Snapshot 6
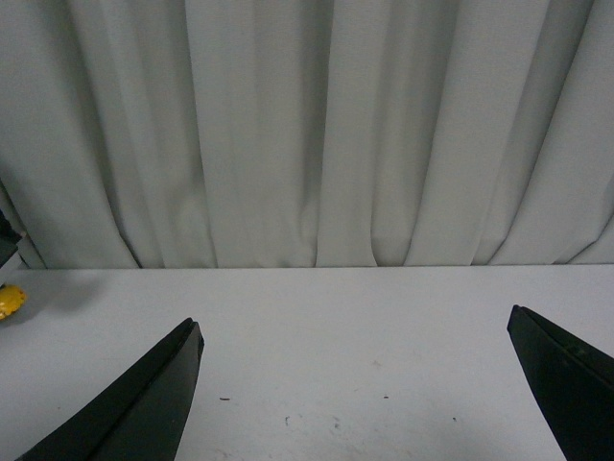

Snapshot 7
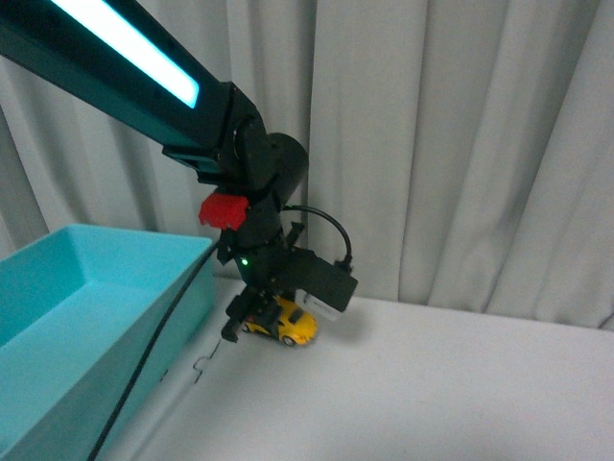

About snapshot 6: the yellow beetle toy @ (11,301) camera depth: 47.6 cm.
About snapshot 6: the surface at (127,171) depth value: 48.5 cm.
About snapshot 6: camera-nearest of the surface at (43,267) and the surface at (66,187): The surface at (66,187).
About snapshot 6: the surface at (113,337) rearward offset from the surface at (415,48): 6.4 cm.
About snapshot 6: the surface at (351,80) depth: 39.5 cm.
